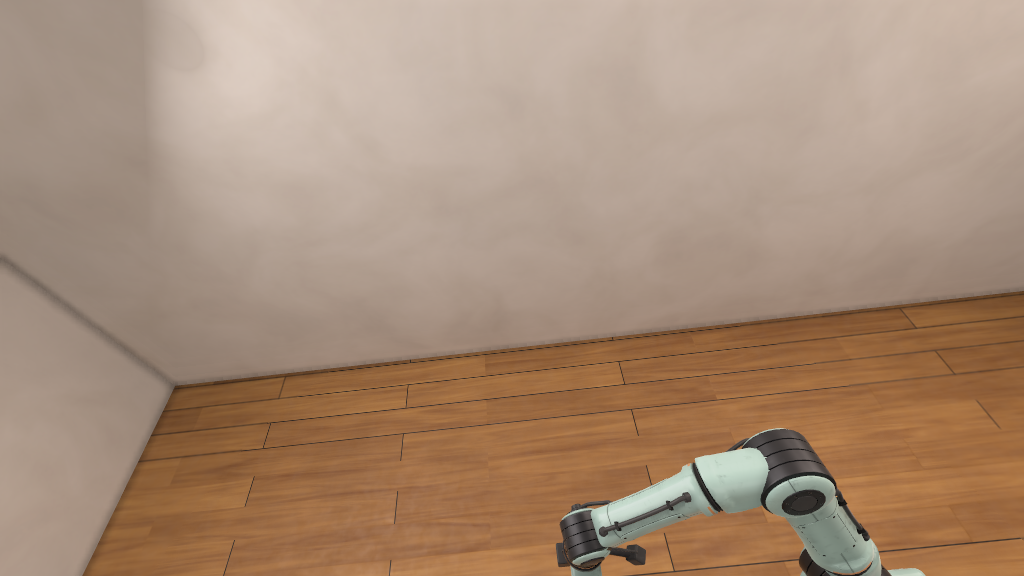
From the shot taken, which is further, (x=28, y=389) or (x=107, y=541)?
(x=107, y=541)

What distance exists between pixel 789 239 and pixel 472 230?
124.1cm

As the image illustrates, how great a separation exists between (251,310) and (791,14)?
2085mm

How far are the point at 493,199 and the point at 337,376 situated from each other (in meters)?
1.270

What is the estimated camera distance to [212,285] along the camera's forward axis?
1711 millimetres

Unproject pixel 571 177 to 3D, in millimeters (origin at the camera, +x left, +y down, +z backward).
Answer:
(-195, -363, -1451)

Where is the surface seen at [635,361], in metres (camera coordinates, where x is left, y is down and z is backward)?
(-0.575, 0.342, -2.058)

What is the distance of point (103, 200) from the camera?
4.581 ft

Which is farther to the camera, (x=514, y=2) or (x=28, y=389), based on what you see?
(x=28, y=389)

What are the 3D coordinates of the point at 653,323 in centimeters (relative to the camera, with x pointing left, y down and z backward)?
(-67.2, 16.9, -209.8)

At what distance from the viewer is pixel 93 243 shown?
1.520 meters

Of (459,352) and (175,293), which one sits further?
(459,352)

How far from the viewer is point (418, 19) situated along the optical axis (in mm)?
1078

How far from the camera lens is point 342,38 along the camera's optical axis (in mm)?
1098

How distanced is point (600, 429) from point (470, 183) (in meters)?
1.146

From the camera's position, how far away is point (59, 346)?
169.8cm

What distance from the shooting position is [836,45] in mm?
1191

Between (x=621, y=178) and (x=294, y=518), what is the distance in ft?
5.870

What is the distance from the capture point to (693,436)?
71.07 inches

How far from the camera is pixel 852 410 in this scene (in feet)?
5.944

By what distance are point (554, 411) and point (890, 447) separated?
1.297 meters

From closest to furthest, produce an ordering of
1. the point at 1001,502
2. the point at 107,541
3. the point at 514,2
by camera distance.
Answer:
1. the point at 514,2
2. the point at 1001,502
3. the point at 107,541

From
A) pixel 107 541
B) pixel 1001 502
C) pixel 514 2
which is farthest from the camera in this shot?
pixel 107 541
